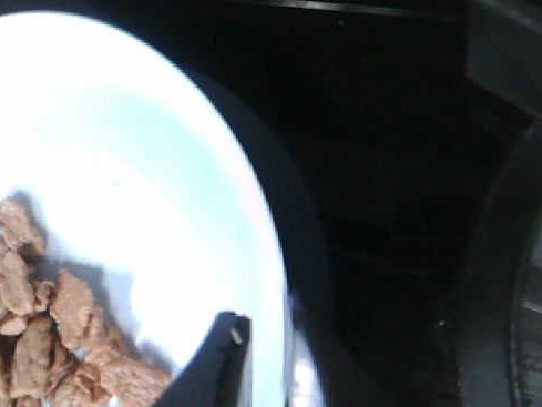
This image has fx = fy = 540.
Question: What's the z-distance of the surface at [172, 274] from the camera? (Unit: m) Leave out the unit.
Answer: 0.162

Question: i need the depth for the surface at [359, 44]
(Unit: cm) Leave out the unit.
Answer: 15.9

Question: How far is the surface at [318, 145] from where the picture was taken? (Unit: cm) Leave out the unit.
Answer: 16.0

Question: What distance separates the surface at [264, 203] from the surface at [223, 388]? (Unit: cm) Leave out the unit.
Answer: 6.3

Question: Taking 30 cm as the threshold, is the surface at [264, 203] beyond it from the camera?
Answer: no

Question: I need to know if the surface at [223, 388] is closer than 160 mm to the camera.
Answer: yes

